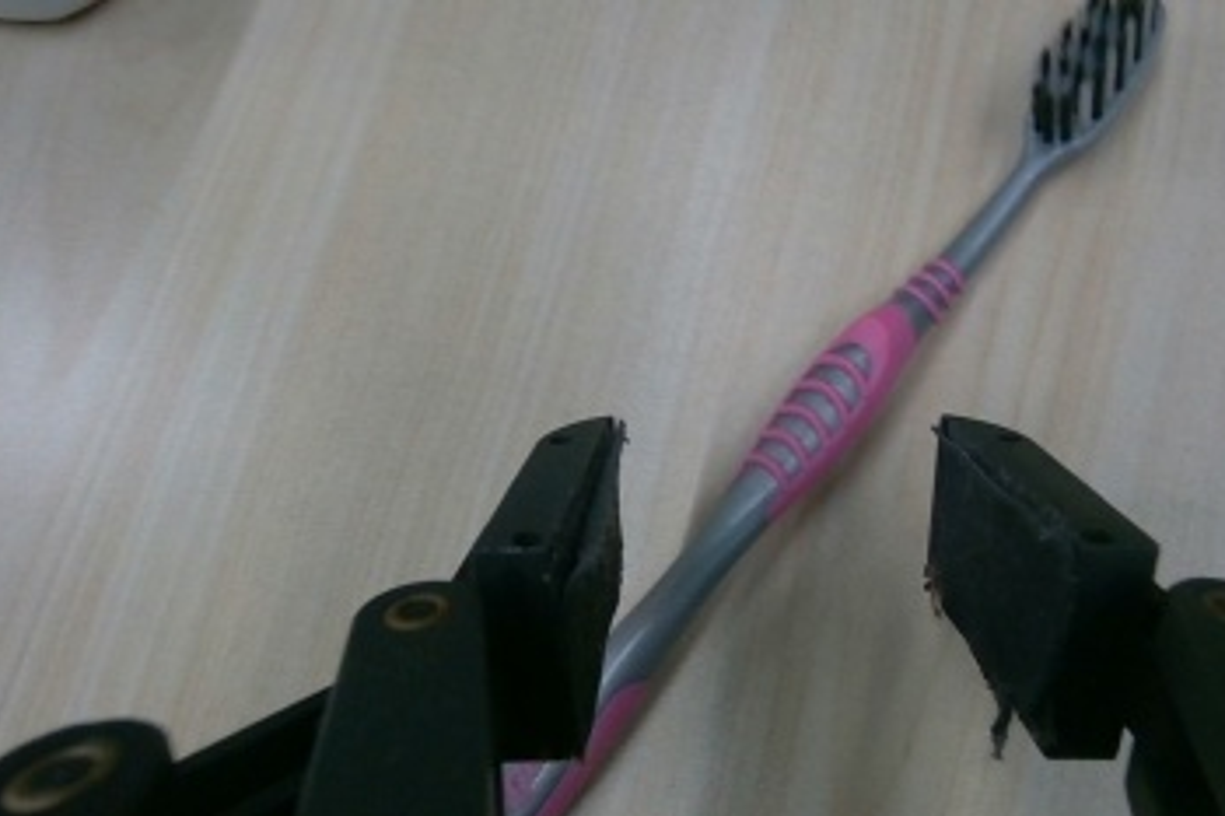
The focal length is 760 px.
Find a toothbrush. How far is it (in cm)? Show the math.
Position in the image: (1097, 61)
Edges: (795, 387), (858, 437)
Size in the image = √((858 − 795)² + (437 − 387)²) = 80 px
True size ≈ 1.3 cm
Depth = focal length × true size / size in the image = 760 × 1.3 / 80 = 12.3 cm
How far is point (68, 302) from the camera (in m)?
0.162
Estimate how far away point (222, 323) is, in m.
0.154
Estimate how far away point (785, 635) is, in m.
0.123
